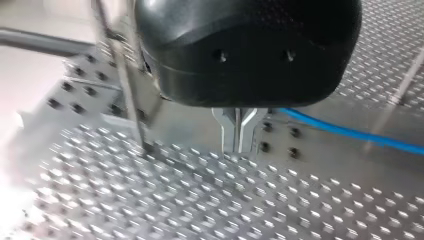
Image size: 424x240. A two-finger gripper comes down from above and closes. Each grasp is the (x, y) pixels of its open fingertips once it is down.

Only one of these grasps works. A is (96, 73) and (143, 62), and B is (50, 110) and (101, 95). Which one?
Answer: A

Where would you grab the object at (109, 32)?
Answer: [[104, 72], [138, 64]]

